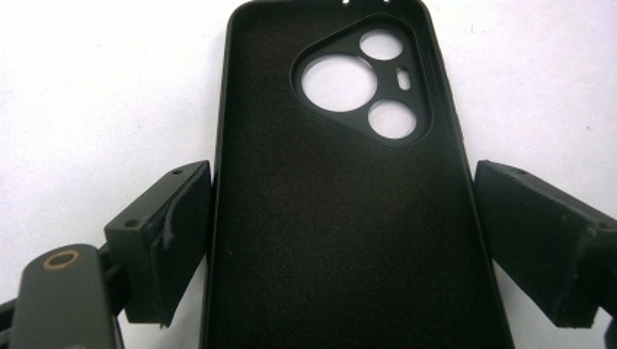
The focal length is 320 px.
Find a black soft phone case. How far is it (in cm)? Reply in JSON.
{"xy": [349, 262], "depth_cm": 8.3}
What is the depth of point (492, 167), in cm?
8.1
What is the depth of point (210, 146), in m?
0.10
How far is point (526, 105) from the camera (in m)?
0.12
